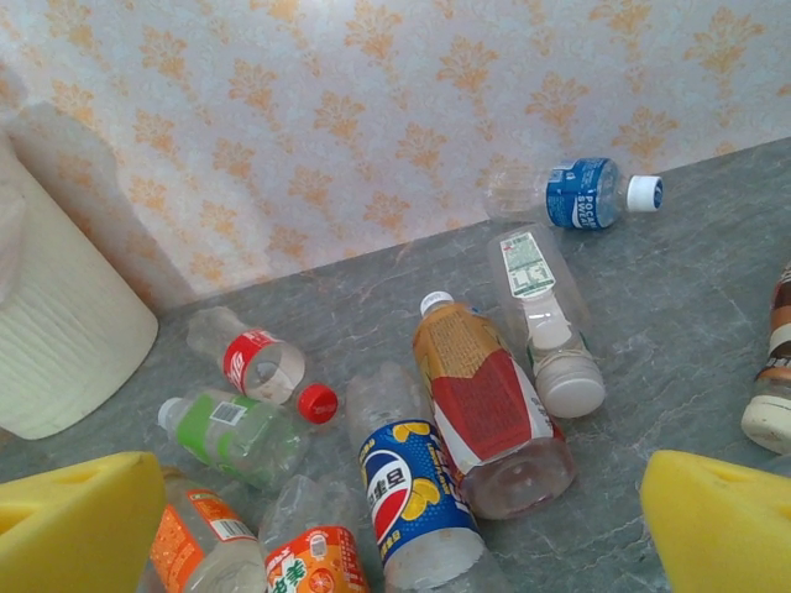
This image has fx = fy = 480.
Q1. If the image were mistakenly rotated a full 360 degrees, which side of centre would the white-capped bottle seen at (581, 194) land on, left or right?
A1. right

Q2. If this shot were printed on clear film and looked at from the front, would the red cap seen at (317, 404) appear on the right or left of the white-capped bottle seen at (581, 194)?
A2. left

